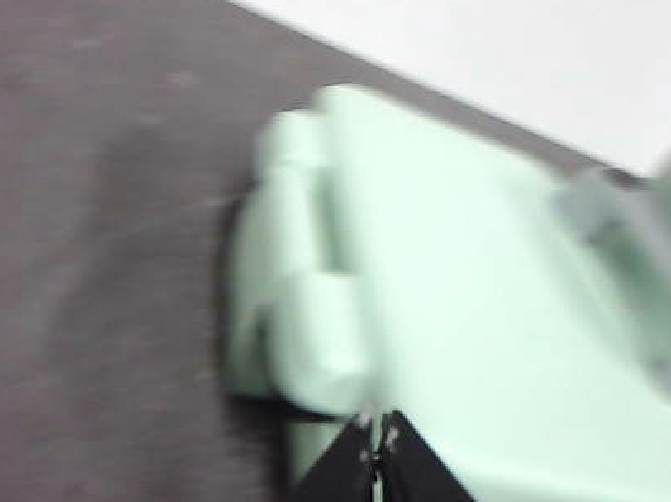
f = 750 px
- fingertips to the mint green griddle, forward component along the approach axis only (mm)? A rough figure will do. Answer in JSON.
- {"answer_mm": 177}
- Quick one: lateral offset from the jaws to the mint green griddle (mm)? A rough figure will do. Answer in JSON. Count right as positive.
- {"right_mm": 88}
